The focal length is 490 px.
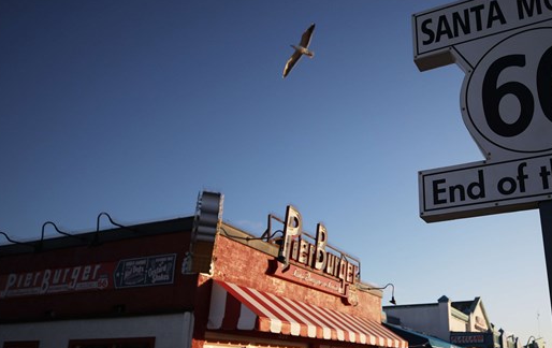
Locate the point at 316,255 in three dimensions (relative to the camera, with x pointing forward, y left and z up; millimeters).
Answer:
(14912, -1252, -2519)

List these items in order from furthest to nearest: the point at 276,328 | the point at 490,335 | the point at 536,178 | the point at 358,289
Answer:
1. the point at 490,335
2. the point at 358,289
3. the point at 276,328
4. the point at 536,178

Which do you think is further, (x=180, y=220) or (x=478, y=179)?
(x=180, y=220)

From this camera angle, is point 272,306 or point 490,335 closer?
point 272,306

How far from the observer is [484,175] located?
3.99 meters

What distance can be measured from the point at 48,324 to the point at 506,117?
1249 centimetres

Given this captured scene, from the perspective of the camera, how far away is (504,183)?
388 cm

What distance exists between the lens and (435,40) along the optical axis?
15.4 feet

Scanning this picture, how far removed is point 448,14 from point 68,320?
11.6 m

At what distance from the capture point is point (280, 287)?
44.9ft

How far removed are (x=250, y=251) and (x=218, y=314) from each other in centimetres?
234

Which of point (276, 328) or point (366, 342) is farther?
point (366, 342)

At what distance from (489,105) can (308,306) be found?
11057 millimetres

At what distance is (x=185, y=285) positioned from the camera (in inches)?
433

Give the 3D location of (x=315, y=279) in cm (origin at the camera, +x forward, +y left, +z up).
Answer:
(1514, -124, -334)

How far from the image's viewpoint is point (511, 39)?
4.23 m

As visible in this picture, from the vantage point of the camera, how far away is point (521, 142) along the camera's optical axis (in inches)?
153

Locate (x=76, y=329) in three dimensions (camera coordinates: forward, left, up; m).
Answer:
(12.26, 4.83, -3.81)

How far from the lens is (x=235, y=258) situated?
12.2 meters

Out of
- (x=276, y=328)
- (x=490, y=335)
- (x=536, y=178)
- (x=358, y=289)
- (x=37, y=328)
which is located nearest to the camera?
(x=536, y=178)

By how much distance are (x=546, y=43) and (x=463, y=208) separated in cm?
159

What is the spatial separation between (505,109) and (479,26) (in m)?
0.93

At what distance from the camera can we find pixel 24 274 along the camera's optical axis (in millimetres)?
14117
